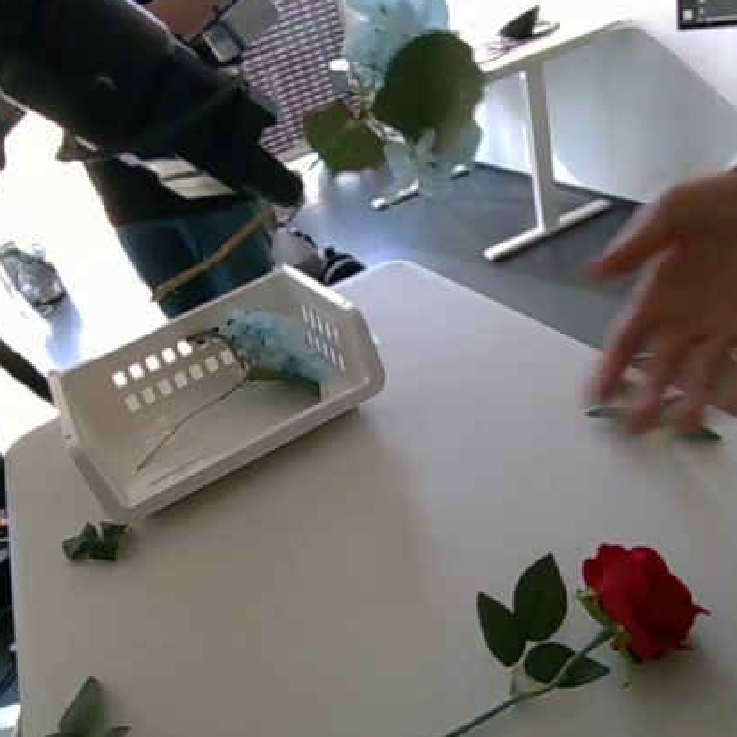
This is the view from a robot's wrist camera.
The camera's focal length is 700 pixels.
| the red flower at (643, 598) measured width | 5.6 centimetres |
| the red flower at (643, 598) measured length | 8.8 centimetres |
